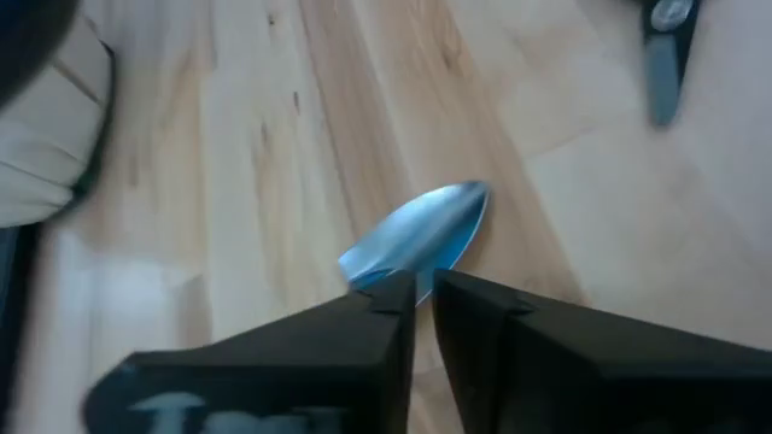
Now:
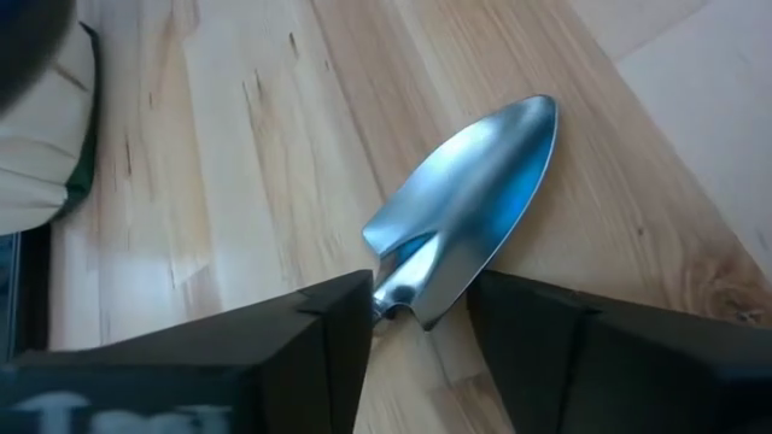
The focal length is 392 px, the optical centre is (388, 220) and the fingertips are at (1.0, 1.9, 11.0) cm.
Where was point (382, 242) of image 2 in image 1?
[352, 272]
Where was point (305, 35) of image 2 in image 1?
[307, 96]
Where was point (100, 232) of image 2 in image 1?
[99, 234]
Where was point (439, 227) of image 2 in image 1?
[397, 266]
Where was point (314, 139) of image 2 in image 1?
[305, 182]
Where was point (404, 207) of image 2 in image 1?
[370, 248]
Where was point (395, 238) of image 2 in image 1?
[362, 269]
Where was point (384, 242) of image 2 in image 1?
[353, 272]
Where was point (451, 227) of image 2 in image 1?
[406, 267]
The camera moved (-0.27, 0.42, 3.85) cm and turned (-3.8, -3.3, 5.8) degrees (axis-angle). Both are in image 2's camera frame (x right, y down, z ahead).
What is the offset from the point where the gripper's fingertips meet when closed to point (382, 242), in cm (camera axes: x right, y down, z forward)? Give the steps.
Same point in image 1: (352, 272)
Lens distortion: small
Without the rotation = (352, 272) rotated by (3.8, 3.3, -5.8) degrees = (379, 248)
Parallax in y = 248 − 242 = 6 px, too small to triangulate
Depth by eye ≈ 11.4 cm
Right of the camera = (x − centre x) × depth ÷ focal length = (382 − 388) × 11.4 ÷ 392 = -0.2 cm
Down from the camera = (y − centre y) × depth ÷ focal length = (242 − 220) × 11.4 ÷ 392 = 0.6 cm
Offset = (right, down, depth) − fingertips = (-0.2, 0.6, 11.4) − (1.0, 1.9, 11.0) = (-1.2, -1.3, 0.4) cm
Would the fingertips close on that exact spot? maybe
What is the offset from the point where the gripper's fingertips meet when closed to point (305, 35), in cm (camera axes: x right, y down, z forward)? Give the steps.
Same point in image 1: (307, 96)
Lens distortion: small
Without the rotation = (307, 96) rotated by (3.8, 3.3, -5.8) degrees = (315, 76)
Parallax in y = 76 − 35 = 41 px
Pixels from centre = 76 − 220 = -144 px
Depth = (focal length × move down − pixels from centre × move ahead) ÷ parallax = (392 × 0.42 − (-144) × 3.85) ÷ 41 = (164.64 − (-554.4)) ÷ 41 = 719.04 ÷ 41 = 17.5 cm
Right of the camera = (x − centre x) × depth ÷ focal length = (305 − 388) × 17.5 ÷ 392 = -3.7 cm
Down from the camera = (y − centre y) × depth ÷ focal length = (35 − 220) × 17.5 ÷ 392 = -8.3 cm
Offset = (right, down, depth) − fingertips = (-3.7, -8.3, 17.5) − (1.0, 1.9, 11.0) = (-4.7, -10.2, 6.5) cm
Would the fingertips close on that exact spot? no
